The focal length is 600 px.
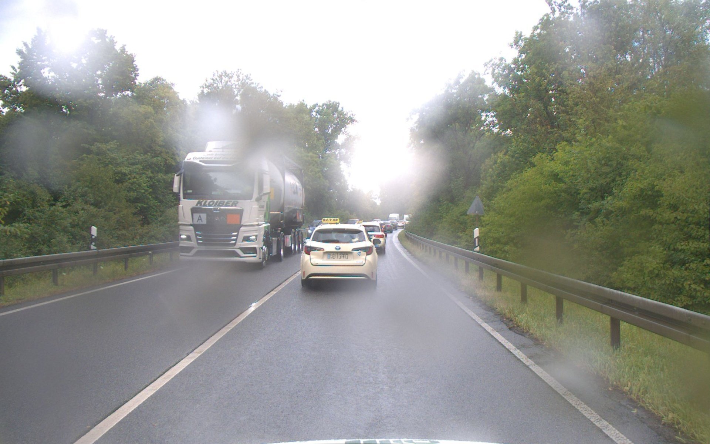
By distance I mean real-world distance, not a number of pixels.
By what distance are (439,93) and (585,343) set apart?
38172 millimetres

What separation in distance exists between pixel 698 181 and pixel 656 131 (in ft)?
14.4

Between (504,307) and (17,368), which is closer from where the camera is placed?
(17,368)

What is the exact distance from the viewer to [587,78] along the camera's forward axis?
20.4m

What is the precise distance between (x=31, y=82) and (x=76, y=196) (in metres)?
9.77

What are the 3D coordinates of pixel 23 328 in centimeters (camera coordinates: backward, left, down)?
(-837, 473, 147)

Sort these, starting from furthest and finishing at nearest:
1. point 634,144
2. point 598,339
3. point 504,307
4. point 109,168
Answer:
point 109,168 → point 634,144 → point 504,307 → point 598,339

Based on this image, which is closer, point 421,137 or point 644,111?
point 644,111

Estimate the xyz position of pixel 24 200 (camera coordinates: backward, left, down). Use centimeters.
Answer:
(-1664, 938, -48)

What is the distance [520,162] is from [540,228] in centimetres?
822

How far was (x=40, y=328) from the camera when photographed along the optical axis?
856 centimetres

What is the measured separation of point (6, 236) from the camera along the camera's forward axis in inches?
545

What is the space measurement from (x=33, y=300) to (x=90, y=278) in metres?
3.52

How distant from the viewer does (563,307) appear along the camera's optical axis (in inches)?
374

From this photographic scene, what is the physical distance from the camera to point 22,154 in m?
18.1

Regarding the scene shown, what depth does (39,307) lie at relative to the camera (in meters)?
10.5

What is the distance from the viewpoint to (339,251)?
12742 mm

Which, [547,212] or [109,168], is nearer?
[547,212]

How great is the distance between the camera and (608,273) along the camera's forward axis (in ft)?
42.7

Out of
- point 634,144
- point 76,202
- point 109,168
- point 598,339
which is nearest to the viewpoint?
point 598,339

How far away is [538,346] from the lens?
7.57 metres

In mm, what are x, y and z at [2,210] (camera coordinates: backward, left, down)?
(-14464, 8676, -186)

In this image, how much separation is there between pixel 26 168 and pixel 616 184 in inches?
670
